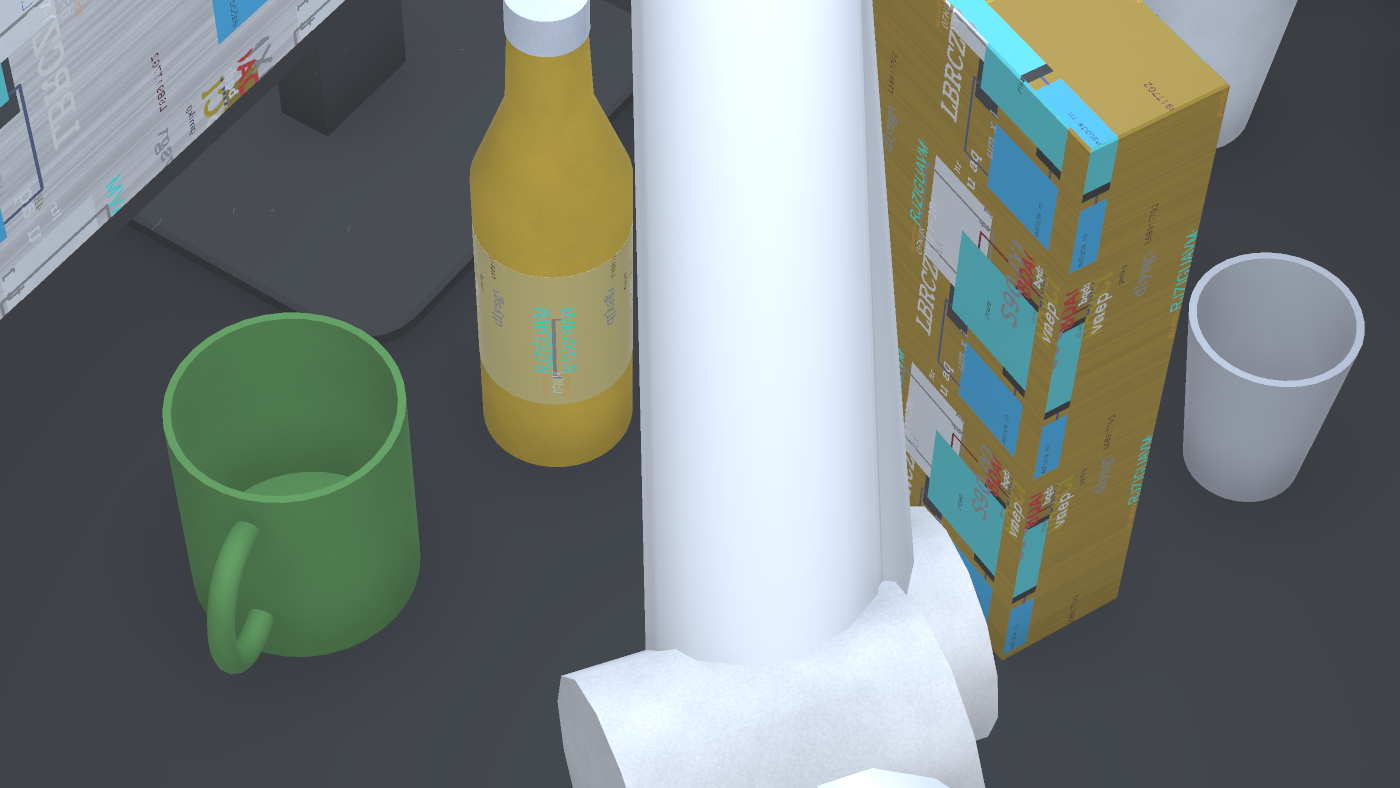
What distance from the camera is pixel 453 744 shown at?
3.696ft

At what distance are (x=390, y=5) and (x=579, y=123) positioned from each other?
0.801ft

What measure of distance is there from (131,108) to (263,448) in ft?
0.461

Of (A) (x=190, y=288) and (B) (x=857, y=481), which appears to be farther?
(A) (x=190, y=288)

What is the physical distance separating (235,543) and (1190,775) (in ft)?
1.178

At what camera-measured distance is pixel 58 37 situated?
1081mm

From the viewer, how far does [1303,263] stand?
1.168m

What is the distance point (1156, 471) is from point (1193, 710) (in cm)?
11.2

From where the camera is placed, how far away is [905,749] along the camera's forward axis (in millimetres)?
769

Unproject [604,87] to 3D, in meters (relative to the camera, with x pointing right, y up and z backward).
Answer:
(-0.041, 0.133, -1.324)

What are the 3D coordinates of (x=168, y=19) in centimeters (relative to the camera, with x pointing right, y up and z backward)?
(-19.8, 14.0, -113.6)

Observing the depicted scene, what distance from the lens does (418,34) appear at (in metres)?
1.342

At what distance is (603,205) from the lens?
43.36 inches

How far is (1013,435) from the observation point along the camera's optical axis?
106.3cm

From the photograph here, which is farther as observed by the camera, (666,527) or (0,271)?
(0,271)

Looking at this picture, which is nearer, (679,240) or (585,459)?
(679,240)

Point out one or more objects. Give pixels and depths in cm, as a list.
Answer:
- mug [285,440]: 118.1 cm
- bottle [553,248]: 110.5 cm

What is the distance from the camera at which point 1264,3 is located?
123.9cm
